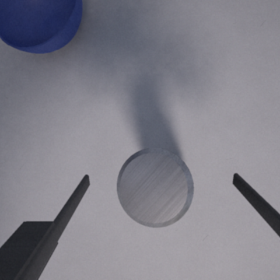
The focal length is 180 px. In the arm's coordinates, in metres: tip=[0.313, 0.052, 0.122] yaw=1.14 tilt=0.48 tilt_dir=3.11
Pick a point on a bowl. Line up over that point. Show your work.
Bowl: at (37, 23)
Spot straight below the gripper: (171, 171)
Gap right in the picture ≈ -0.236 m
Gap up in the picture ≈ 0.266 m
Picture right, in the arm's axes = (cos(yaw), sin(yaw)) = (cos(1.14), sin(1.14)) = (0.418, 0.909)
Picture up, in the arm's axes = (-sin(yaw), cos(yaw)) = (-0.909, 0.418)
Move = gap right × picture right + gap up × picture up = -0.236 × (0.418, 0.909) + 0.266 × (-0.909, 0.418) = (-0.340, -0.103) m
New position = tip + move = (0.313, 0.052) + (-0.340, -0.103) = (-0.027, -0.051) m
Distance to move = √((-0.340)² + (-0.103)²) = 0.355 m
Lined up to begin with (within 0.02 m)? 0.355 ≥ 0.02, so no
